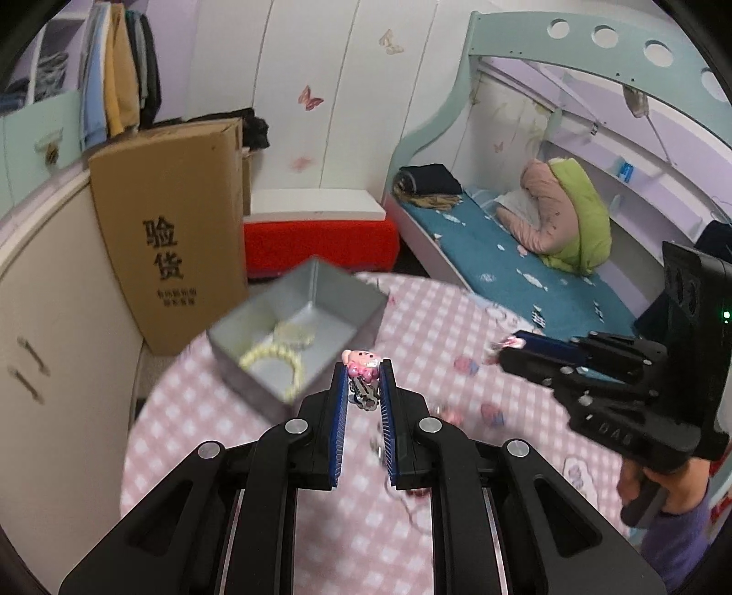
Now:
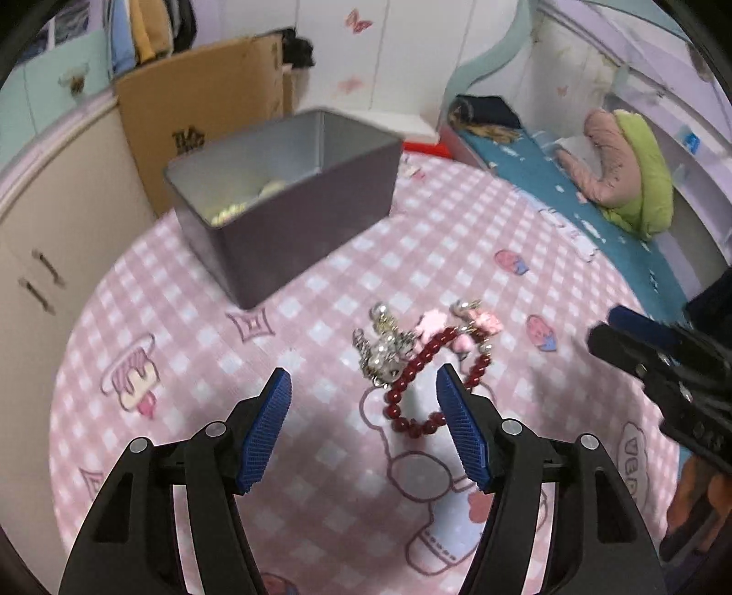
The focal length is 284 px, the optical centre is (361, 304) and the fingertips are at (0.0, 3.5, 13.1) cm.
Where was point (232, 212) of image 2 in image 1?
[254, 352]
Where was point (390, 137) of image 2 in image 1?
[379, 295]
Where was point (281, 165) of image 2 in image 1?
[284, 307]
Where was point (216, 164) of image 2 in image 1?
[240, 319]
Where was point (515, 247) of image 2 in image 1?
[468, 352]
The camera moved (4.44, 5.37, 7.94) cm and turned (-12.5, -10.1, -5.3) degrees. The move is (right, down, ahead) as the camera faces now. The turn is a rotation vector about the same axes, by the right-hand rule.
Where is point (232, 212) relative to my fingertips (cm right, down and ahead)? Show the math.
Match in image 1: (254, 352)
Lens distortion: too large to triangulate
Depth ≈ 20.3 cm
Right of the camera ≈ -10.4 cm
Down from the camera ≈ -7.4 cm
From the fingertips = (right, down, depth) − fingertips = (-10.4, -7.4, 20.3) − (0.0, 3.5, 13.1) = (-10.4, -10.9, 7.2) cm
Between the fingers? no
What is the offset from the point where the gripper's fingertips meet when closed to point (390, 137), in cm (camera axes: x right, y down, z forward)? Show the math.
Match in image 1: (379, 295)
Lens distortion: too large to triangulate
Depth ≈ 17.7 cm
Right of the camera ≈ 2.1 cm
Down from the camera ≈ -12.0 cm
From the fingertips = (right, down, depth) − fingertips = (2.1, -12.0, 17.7) − (0.0, 3.5, 13.1) = (2.1, -15.5, 4.6) cm
Between the fingers? no
